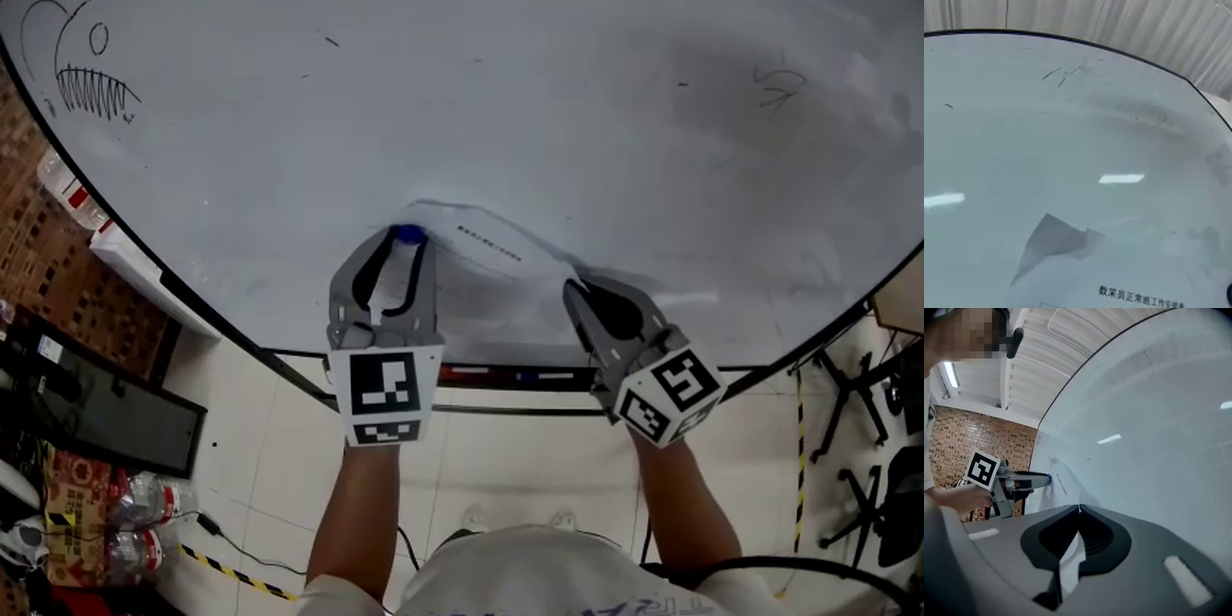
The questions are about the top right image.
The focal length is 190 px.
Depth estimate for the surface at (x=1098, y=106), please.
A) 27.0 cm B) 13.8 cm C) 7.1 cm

A)

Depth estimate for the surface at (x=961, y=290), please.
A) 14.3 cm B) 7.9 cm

B)

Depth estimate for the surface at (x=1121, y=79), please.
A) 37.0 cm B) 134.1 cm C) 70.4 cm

A)

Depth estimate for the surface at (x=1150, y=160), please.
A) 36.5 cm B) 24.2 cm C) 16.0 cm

B)

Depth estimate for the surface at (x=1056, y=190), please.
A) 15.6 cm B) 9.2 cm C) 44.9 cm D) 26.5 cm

A)

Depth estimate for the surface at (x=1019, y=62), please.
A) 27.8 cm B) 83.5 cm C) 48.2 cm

A)

